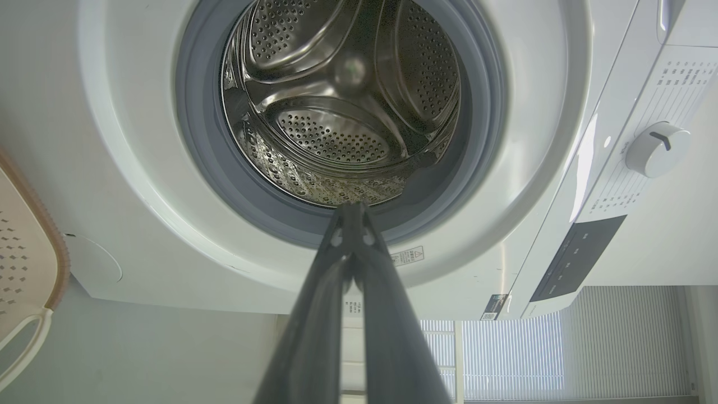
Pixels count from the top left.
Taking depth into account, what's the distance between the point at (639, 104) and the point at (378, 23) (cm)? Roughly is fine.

47 cm

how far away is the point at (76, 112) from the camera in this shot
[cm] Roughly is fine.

28 cm

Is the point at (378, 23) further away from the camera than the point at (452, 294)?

Yes

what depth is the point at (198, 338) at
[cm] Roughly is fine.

83 cm

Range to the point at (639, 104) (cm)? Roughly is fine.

26 cm

